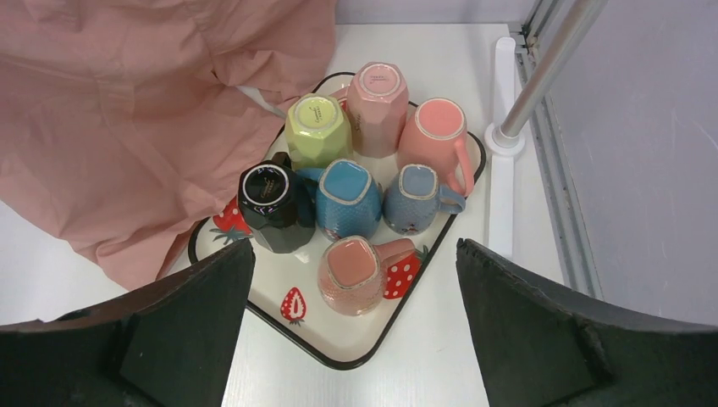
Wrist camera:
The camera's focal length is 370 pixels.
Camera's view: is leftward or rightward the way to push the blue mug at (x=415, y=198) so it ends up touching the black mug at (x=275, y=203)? Leftward.
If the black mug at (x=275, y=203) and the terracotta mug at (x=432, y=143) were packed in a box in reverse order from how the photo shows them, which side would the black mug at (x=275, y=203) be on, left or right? Right.
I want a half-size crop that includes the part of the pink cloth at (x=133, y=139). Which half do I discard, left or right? Right.
